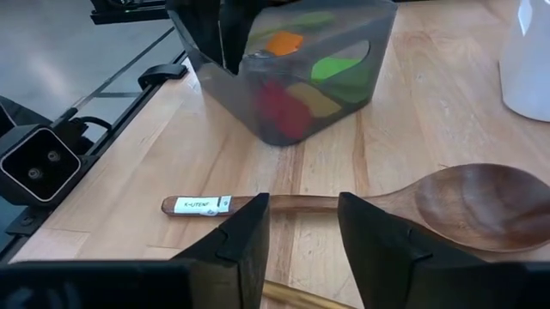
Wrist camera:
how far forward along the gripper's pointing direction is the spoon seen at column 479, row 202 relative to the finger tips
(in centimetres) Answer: 3.1cm
